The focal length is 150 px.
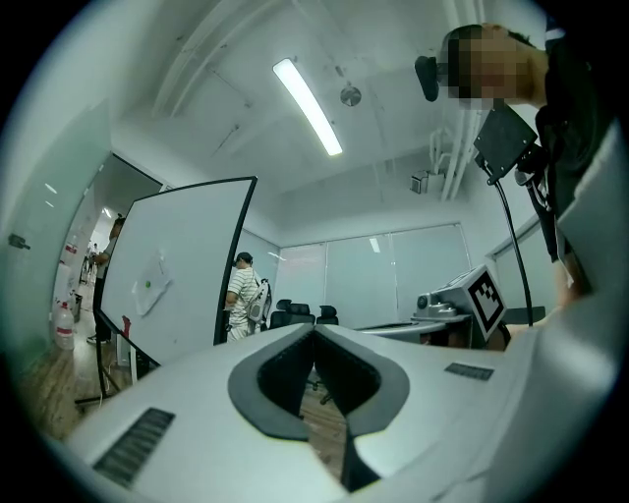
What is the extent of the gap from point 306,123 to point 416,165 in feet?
6.826

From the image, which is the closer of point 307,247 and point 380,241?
point 380,241

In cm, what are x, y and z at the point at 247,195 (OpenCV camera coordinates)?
(-28.2, -23.3, 57.5)

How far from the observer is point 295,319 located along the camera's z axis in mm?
2141

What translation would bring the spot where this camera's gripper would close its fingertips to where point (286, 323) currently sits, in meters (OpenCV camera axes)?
(-0.434, 1.085, 2.020)

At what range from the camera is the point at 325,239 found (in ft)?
9.275

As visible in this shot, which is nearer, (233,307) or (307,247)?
(233,307)

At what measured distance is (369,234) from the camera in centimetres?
244.4

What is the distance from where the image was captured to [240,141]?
2.076 metres

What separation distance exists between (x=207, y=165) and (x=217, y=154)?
313 millimetres

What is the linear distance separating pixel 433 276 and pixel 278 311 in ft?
7.892

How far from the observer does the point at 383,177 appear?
2.571m

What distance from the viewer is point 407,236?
7.055 ft

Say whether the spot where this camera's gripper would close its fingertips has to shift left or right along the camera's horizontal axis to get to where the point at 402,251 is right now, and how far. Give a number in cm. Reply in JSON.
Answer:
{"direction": "right", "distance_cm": 137.5}

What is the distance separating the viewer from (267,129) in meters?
1.958

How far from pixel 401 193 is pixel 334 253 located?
1.656m

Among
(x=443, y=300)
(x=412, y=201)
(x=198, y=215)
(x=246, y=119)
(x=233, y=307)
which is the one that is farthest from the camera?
(x=412, y=201)

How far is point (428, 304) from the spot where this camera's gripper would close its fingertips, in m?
0.152

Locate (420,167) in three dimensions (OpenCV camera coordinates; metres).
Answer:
(1.943, -1.518, 2.180)

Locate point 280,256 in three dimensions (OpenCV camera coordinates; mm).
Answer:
(-747, 154, 3249)

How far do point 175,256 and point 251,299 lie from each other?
0.983 metres

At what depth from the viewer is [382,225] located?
7.825 feet

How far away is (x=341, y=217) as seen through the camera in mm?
2789

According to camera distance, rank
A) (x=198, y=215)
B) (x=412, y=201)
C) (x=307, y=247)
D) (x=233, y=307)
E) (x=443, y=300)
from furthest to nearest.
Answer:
(x=307, y=247) > (x=412, y=201) > (x=233, y=307) > (x=198, y=215) > (x=443, y=300)

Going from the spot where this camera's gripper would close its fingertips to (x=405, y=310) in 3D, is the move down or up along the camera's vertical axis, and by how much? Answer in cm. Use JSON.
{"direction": "down", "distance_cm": 82.9}

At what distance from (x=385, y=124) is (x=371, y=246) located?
6.442 ft

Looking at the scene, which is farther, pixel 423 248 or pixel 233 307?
pixel 423 248
